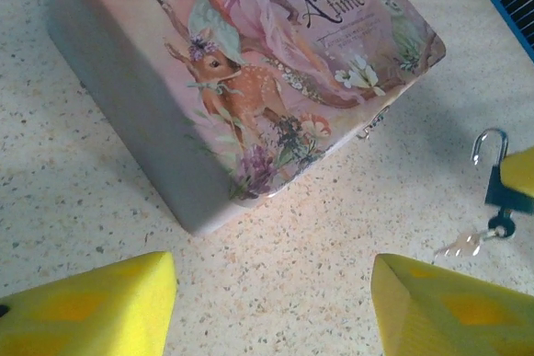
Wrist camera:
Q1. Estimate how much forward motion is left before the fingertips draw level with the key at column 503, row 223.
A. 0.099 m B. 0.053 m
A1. A

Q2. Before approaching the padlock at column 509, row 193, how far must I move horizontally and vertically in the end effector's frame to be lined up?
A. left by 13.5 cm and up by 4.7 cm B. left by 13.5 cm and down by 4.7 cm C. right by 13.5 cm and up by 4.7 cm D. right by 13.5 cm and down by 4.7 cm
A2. D

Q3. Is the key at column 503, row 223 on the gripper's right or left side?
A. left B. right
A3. B

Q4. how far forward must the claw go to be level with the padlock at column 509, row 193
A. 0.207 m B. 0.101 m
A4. B

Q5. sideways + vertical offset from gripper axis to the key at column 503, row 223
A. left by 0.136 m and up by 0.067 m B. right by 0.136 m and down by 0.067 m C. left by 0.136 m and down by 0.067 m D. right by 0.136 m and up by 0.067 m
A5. B

